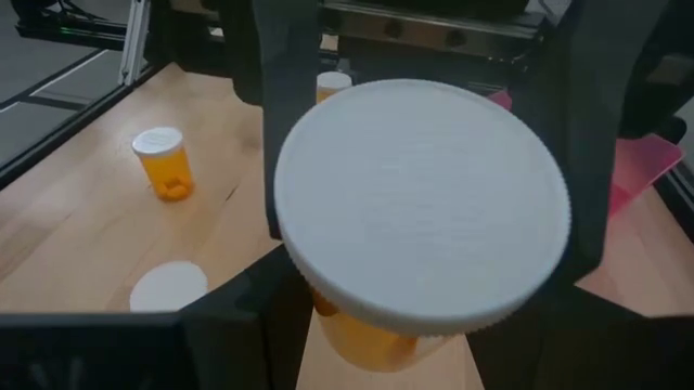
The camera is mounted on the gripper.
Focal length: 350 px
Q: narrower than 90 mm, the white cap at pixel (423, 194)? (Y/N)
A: Y
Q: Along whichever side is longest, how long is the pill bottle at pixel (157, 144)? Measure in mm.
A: 74 mm
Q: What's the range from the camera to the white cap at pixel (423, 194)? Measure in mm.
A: 56 mm
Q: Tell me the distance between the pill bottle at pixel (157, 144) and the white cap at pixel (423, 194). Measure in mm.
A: 327 mm
